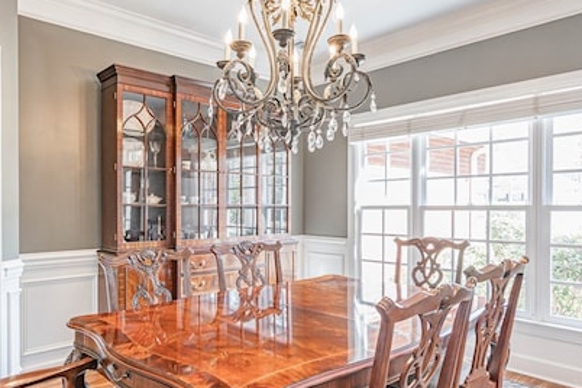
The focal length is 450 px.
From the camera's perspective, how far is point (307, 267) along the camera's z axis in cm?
523

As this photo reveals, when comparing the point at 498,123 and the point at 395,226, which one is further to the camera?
the point at 395,226

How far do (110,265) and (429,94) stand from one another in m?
3.19

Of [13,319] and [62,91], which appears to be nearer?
[13,319]

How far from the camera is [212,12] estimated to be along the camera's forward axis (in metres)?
3.79

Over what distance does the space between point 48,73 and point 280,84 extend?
6.98ft

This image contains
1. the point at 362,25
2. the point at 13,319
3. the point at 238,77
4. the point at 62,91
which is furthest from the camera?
the point at 362,25

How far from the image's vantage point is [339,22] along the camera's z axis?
2.17 metres

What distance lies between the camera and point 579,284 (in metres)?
3.45

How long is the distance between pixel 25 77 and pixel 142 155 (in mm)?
1007

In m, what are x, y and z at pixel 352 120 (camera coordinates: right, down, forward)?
(0.62, -0.74, 4.81)

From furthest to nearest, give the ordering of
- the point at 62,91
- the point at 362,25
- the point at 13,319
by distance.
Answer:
the point at 362,25
the point at 62,91
the point at 13,319

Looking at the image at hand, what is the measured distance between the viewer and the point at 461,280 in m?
3.18

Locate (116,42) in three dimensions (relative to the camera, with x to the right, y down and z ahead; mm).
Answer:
(-1479, -1269, 3789)

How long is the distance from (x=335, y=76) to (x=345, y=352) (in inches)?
49.6

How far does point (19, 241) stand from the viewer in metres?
3.09

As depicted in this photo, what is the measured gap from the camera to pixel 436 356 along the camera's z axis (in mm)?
1534

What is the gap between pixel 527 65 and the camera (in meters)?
3.68

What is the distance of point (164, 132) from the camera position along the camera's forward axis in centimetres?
377

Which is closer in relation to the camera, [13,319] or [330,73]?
[330,73]

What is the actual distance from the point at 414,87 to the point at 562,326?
2316mm

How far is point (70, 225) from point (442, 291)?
9.91ft

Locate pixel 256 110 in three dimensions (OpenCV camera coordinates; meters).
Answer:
(-0.17, -0.40, 2.24)
